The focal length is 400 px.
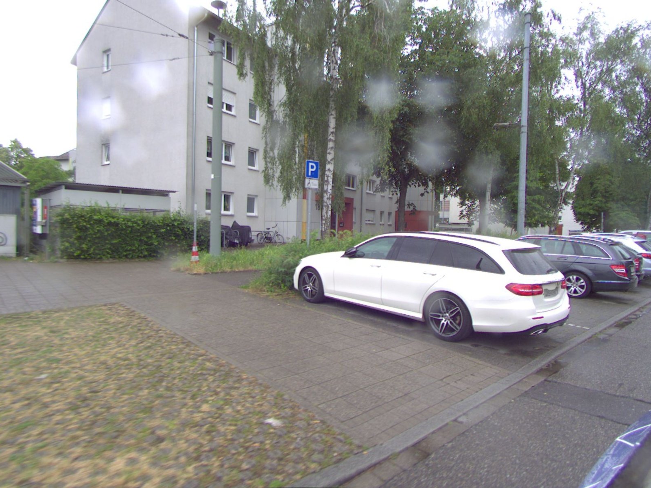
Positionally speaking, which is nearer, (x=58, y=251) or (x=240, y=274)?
(x=240, y=274)

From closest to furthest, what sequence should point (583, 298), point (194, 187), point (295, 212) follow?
point (583, 298)
point (194, 187)
point (295, 212)

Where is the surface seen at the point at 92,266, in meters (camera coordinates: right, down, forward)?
(-6.49, 0.61, 10.91)

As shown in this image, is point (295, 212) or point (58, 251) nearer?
point (58, 251)

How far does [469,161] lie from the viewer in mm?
24968

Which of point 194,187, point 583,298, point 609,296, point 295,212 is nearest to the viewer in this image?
point 583,298

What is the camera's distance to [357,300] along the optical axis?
7.10m

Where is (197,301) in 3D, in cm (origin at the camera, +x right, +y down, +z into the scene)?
(-230, 100, 713)

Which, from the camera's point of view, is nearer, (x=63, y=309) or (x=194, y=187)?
(x=63, y=309)

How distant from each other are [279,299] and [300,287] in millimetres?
696

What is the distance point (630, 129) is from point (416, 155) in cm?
1589

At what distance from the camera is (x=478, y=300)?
5.52 metres

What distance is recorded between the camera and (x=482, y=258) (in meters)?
5.69

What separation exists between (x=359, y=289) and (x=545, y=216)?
52.8 meters

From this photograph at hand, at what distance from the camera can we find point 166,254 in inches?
545

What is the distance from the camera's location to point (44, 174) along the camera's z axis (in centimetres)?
5313

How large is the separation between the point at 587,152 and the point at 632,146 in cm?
563

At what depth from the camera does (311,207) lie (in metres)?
24.3

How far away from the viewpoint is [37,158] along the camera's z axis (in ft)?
181

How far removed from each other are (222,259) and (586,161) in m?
33.2

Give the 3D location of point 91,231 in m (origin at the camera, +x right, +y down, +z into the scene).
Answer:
(-7.24, -0.37, 12.13)

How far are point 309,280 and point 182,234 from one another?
26.1 ft

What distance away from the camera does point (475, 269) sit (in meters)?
5.66
